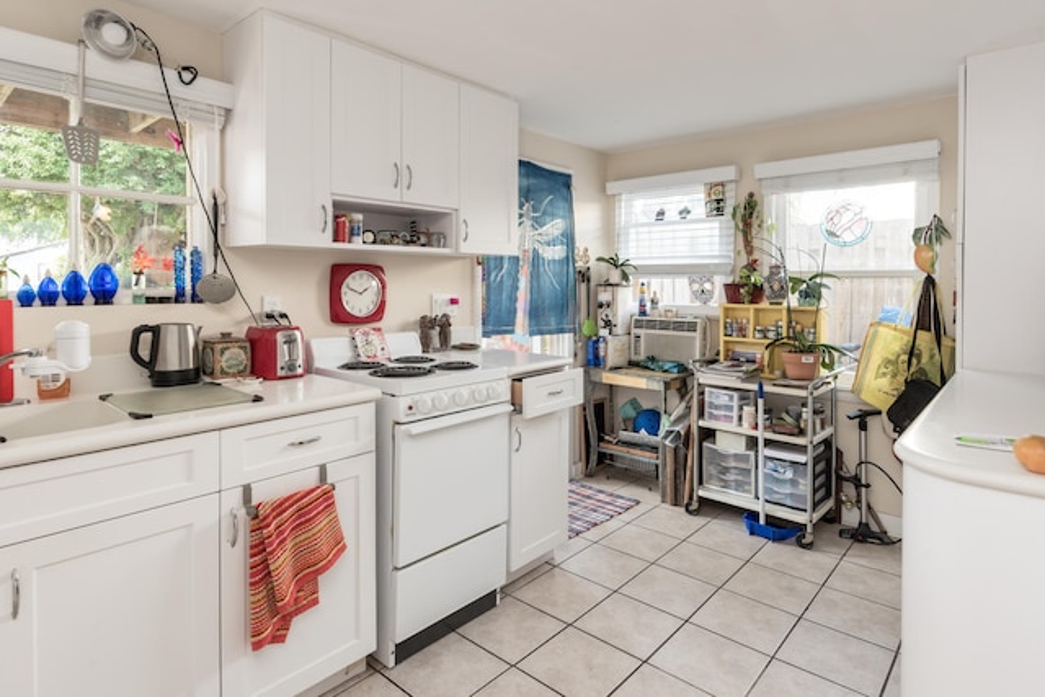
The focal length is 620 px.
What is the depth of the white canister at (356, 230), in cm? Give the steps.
Endpoints: (355, 212), (355, 244)
Real span: about 13.3 cm
Span in pixels = 244 - 212 = 32 px
Depth = focal length * real span / span in pixels = 620 * 13.3 / 32 = 257.7 cm
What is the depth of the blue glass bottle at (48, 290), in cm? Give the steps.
Endpoints: (47, 270), (47, 306)
Real span: about 12.0 cm
Span in pixels = 306 - 270 = 36 px
Depth = focal length * real span / span in pixels = 620 * 12.0 / 36 = 206.7 cm
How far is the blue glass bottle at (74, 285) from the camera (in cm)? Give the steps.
Endpoints: (74, 269), (74, 305)
Real span: about 12.2 cm
Span in pixels = 305 - 269 = 36 px
Depth = focal length * real span / span in pixels = 620 * 12.2 / 36 = 210.1 cm
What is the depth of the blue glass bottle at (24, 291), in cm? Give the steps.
Endpoints: (26, 274), (25, 307)
Real span: about 10.6 cm
Span in pixels = sqrt((26 - 25)^2 + (307 - 274)^2) = 33 px
Depth = focal length * real span / span in pixels = 620 * 10.6 / 33 = 199.2 cm
